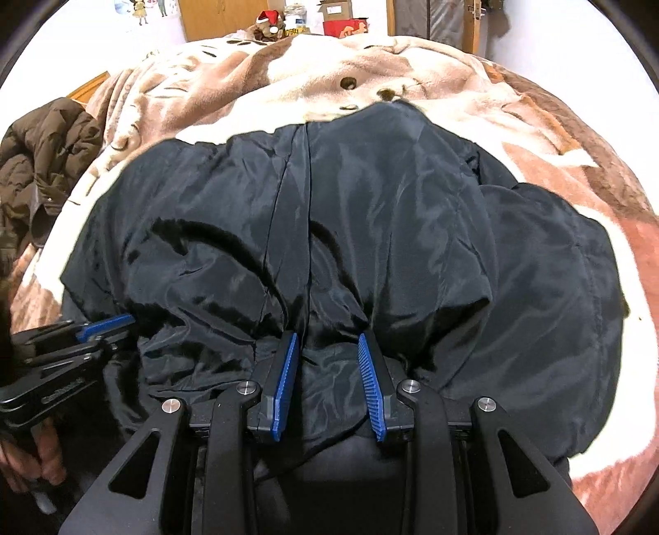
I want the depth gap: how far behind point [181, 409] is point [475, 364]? 4.1 cm.
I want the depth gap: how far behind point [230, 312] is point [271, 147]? 2.9 cm.
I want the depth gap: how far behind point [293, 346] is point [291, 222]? 2.6 cm.
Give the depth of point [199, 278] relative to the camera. 13.0 cm.
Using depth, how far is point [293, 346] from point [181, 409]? 5.4 cm.
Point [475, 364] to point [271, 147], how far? 17.8 cm.
